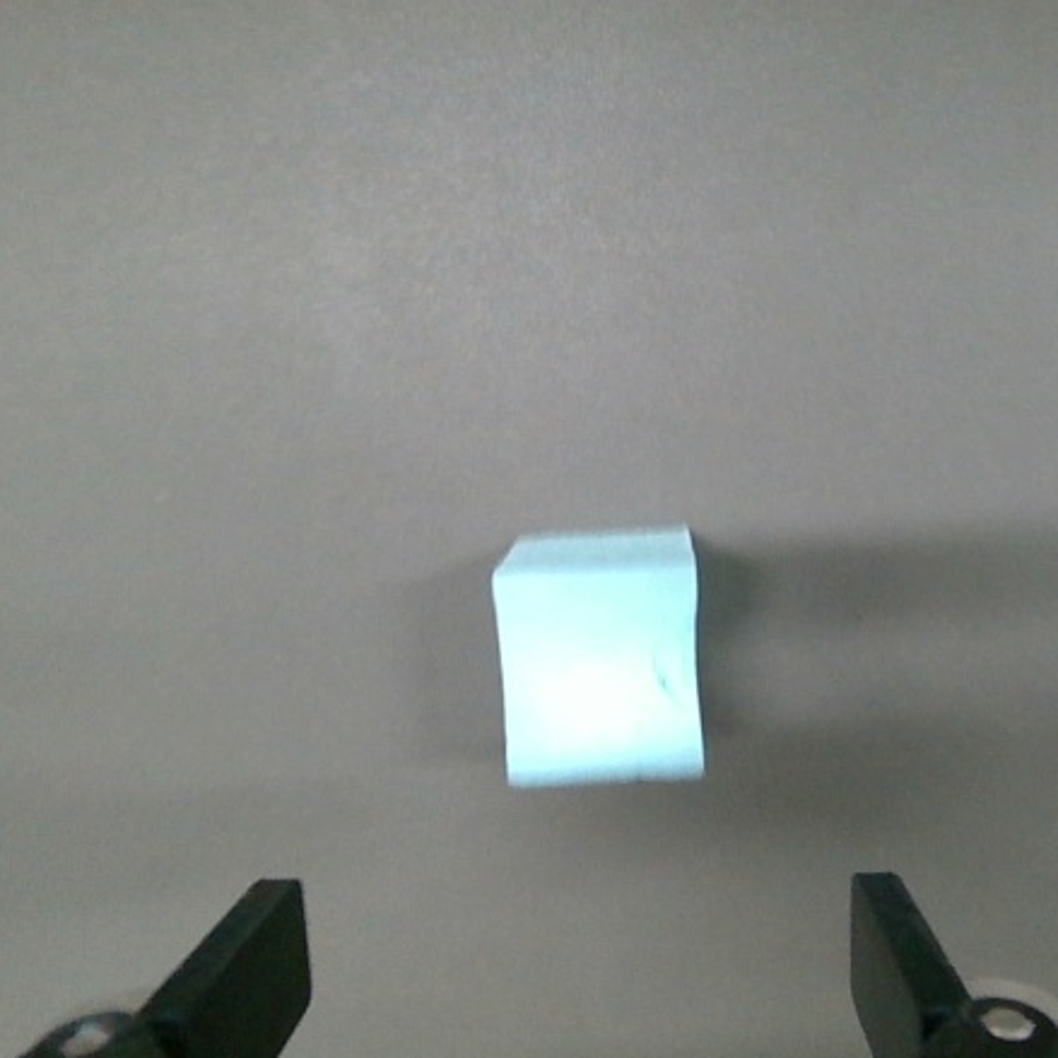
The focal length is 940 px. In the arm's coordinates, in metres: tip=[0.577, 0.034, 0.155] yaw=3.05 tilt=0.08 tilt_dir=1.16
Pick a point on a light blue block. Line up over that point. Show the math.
Light blue block: pixel (594, 608)
Going straight down, the gripper lands at: (615, 739)
Gap right in the picture ≈ -0.005 m
Gap up in the picture ≈ 0.039 m
Picture right, in the arm's axes = (cos(yaw), sin(yaw)) = (cos(3.05), sin(3.05)) = (-0.996, 0.091)
Picture up, in the arm's axes = (-sin(yaw), cos(yaw)) = (-0.091, -0.996)
Move = gap right · picture right + gap up · picture up = -0.005 · (-0.996, 0.091) + 0.039 · (-0.091, -0.996) = (0.001, -0.039) m
Target = tip + move = (0.577, 0.034) + (0.001, -0.039) = (0.578, -0.005) m
Distance to move = √(0.001² + (-0.039)²) = 0.039 m
Lined up before moving (within 0.02 m)? 0.039 ≥ 0.02, so no
